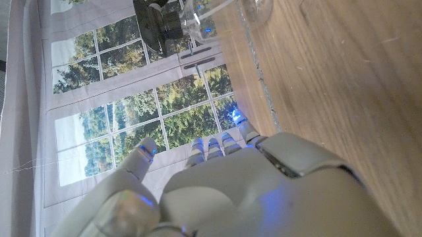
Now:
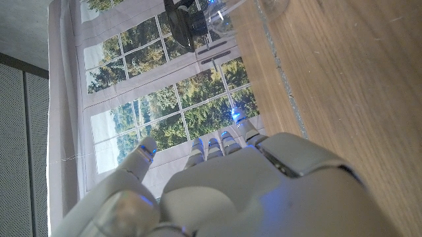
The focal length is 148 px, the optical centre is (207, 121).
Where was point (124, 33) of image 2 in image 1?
[101, 30]
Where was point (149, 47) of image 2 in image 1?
[128, 46]
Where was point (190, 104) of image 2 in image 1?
[171, 110]
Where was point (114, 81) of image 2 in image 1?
[86, 82]
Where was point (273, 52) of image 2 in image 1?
[256, 63]
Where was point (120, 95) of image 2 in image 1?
[92, 97]
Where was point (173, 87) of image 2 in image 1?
[152, 91]
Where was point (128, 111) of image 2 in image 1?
[101, 116]
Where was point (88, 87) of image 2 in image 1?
[53, 87]
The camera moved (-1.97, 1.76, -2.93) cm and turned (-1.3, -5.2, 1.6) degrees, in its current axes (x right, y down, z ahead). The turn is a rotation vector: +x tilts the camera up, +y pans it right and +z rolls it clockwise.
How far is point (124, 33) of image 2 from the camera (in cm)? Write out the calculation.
In image 1: (101, 30)
Lens distortion: small, but non-square pixels can throw off triangulation
Estimated depth: about 70.3 cm
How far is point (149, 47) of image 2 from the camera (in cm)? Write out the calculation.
In image 1: (128, 46)
Lens distortion: small, but non-square pixels can throw off triangulation
Estimated depth: about 66.9 cm
